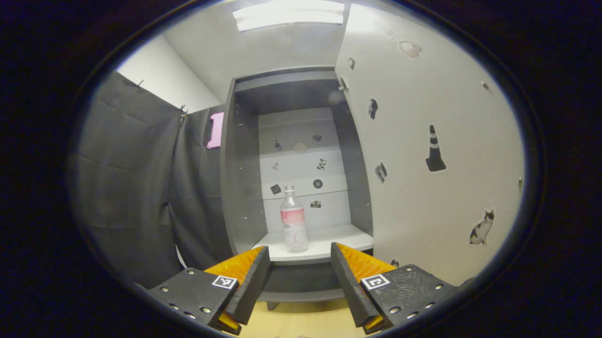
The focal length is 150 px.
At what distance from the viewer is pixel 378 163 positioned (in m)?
0.283

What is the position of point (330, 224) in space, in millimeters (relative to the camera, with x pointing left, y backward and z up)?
(-134, -615, -269)

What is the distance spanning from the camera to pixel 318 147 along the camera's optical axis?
686 mm

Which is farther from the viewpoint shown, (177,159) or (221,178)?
(177,159)

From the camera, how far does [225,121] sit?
0.380m

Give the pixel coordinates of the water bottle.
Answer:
[294, 220]

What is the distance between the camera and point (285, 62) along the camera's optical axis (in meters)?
1.660

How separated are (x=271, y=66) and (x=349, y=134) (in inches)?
83.85

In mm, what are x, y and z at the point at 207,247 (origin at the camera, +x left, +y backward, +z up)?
(653, -776, -612)

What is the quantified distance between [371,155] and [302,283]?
0.549 meters

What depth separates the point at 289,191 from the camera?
0.391m

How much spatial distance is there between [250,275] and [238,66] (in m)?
2.556

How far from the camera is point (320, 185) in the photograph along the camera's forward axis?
64.9cm

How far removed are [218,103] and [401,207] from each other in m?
3.185

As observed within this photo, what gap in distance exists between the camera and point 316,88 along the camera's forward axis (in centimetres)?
49.1

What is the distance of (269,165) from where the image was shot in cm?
67.7

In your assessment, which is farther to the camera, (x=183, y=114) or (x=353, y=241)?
(x=183, y=114)

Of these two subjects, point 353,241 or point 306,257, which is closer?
point 306,257

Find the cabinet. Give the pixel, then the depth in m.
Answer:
(244, 164), 0.497 m
